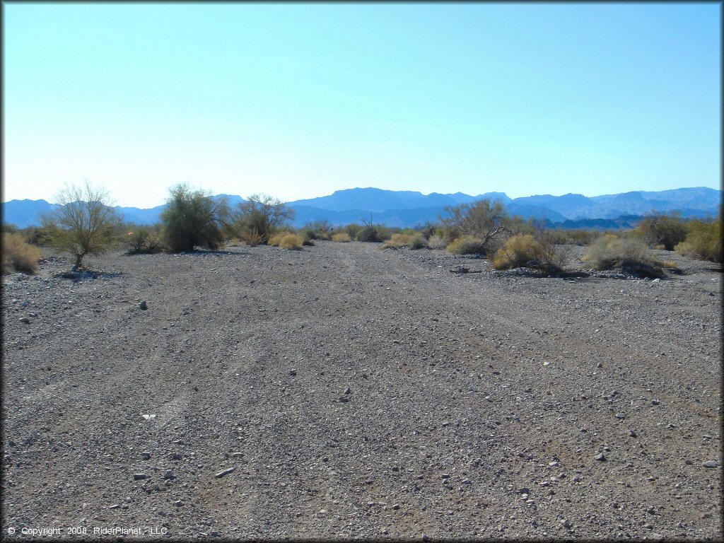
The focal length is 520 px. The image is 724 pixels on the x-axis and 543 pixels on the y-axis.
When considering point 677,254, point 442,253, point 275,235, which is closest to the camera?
point 677,254

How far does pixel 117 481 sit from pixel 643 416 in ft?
18.2

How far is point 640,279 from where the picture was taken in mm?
17359

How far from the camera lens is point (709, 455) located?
16.6 feet

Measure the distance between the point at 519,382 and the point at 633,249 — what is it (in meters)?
15.5

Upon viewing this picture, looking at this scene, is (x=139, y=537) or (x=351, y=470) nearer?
(x=139, y=537)

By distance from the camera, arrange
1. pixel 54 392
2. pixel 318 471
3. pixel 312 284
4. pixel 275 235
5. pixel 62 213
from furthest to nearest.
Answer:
pixel 275 235, pixel 62 213, pixel 312 284, pixel 54 392, pixel 318 471

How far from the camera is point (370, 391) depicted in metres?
6.82

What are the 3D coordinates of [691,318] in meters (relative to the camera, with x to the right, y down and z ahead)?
(7.01, 1.00, 11.00)

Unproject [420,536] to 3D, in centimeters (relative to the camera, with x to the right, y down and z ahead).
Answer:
(43, 197, 384)

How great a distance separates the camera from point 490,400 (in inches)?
254

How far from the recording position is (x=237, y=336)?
31.7 feet

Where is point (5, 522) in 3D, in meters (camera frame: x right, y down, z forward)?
(-2.72, 1.92, 3.94)

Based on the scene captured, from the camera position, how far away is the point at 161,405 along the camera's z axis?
630 centimetres

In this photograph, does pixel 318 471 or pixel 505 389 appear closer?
pixel 318 471

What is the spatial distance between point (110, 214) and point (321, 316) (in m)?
13.9

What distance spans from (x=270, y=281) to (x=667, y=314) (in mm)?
11254

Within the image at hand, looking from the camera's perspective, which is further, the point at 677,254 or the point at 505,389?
the point at 677,254

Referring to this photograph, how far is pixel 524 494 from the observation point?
4.40 m

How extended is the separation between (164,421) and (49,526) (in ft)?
6.30

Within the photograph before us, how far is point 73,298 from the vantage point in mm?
13359

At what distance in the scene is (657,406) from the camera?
6.16 m

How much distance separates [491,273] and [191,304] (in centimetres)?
1153
